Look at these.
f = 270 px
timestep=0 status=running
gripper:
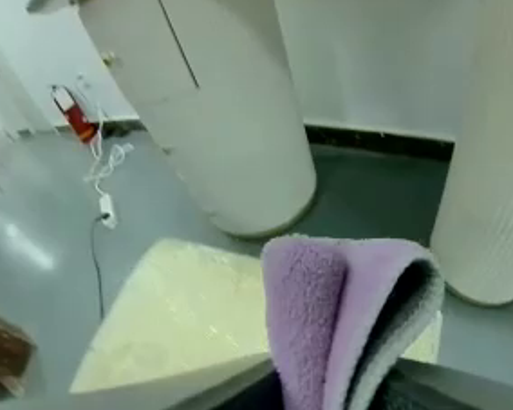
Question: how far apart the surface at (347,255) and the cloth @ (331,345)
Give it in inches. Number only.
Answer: 1.2

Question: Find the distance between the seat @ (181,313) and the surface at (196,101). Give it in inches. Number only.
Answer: 15.7

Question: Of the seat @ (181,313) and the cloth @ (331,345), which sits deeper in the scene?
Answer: seat

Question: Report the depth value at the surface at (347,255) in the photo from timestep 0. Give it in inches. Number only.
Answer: 3.3

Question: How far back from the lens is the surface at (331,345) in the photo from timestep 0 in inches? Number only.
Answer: 3.1

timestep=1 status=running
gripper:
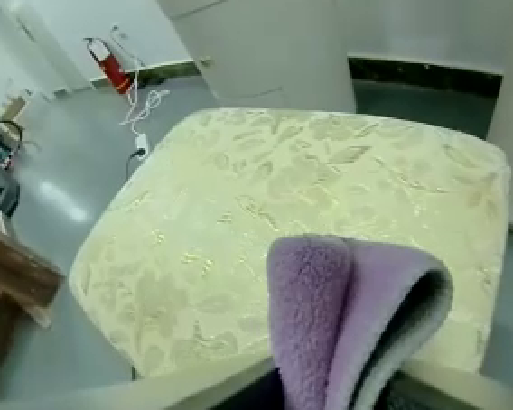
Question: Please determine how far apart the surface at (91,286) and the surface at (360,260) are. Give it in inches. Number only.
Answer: 8.7

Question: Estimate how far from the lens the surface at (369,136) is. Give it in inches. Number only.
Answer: 7.1

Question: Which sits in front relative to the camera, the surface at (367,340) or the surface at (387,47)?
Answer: surface at (367,340)

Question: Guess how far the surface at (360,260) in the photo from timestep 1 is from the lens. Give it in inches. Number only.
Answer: 3.3

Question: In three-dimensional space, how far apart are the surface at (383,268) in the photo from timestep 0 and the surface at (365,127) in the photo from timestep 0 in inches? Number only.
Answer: 36.8

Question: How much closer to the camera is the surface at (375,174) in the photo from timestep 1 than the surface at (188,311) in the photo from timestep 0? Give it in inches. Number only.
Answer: 3.9

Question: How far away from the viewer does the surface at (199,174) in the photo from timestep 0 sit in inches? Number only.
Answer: 26.4

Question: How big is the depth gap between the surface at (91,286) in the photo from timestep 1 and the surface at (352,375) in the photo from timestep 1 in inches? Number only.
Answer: 5.8

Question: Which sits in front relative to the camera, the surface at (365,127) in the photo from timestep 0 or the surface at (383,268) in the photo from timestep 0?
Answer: surface at (383,268) in the photo from timestep 0

